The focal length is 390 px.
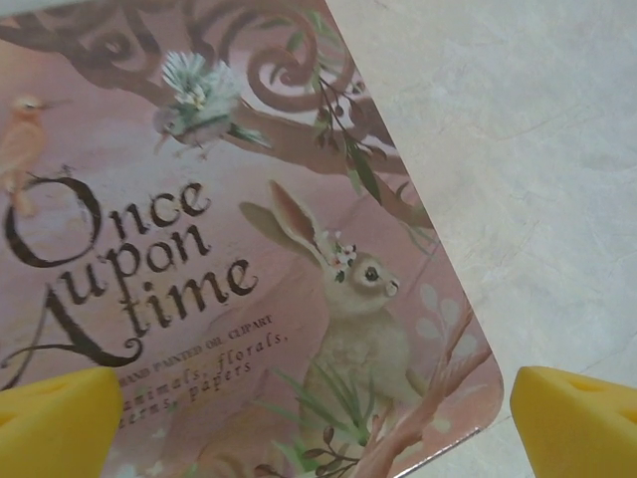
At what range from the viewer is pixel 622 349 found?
230 millimetres

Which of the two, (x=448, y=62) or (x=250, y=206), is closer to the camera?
(x=250, y=206)

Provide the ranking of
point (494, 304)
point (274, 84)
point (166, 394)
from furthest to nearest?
point (494, 304)
point (274, 84)
point (166, 394)

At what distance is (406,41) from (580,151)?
13.6 cm

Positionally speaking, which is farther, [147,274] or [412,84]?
[412,84]

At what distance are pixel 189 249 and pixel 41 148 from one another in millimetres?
54

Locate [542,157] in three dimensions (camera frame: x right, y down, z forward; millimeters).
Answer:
(148, -53, 250)

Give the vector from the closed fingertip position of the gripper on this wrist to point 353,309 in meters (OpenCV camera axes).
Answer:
(0.012, -0.014, 0.029)

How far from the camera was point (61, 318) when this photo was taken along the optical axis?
0.355 feet

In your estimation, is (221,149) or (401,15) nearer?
(221,149)

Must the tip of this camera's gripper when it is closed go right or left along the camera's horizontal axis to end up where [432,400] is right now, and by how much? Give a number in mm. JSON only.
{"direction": "right", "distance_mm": 36}

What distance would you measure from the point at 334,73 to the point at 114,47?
74 mm

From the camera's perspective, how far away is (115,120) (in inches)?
4.79

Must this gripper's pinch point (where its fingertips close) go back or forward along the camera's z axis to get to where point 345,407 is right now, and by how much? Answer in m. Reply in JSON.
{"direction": "forward", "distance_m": 0.023}

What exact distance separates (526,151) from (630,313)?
0.117 m

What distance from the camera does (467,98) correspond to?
0.818ft

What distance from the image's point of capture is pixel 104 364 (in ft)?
0.354

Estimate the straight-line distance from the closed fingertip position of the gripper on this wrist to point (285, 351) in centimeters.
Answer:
2.5

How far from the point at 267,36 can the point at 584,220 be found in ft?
0.739

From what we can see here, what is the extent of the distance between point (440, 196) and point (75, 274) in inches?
7.50

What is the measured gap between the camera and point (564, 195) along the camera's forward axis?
0.246 metres

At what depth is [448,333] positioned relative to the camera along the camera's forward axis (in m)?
0.125

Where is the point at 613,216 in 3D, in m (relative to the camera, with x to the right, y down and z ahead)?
(0.194, -0.015, 0.249)

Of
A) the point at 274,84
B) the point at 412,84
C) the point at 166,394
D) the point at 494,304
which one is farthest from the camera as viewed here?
the point at 412,84

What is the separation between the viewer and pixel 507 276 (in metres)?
0.228

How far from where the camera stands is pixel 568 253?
0.780 ft

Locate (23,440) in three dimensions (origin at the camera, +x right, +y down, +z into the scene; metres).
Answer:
(-0.048, 0.033, 0.064)
